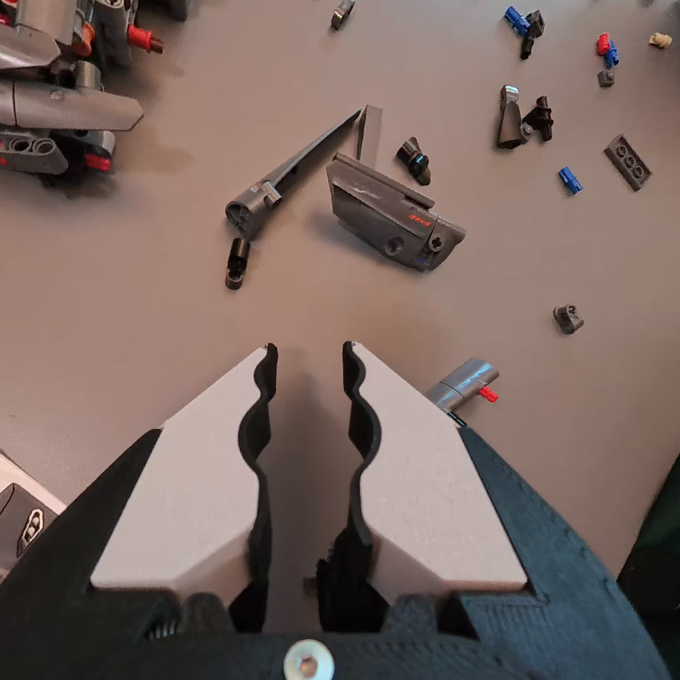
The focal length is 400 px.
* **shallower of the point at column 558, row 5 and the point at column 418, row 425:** the point at column 418, row 425
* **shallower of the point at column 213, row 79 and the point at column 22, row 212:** the point at column 22, row 212
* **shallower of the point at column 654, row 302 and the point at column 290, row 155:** the point at column 290, row 155
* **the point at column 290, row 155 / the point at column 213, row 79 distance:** 0.05 m
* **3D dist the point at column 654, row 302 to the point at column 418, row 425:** 0.24 m
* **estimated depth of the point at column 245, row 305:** 0.17 m
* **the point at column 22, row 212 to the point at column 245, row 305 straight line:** 0.09 m
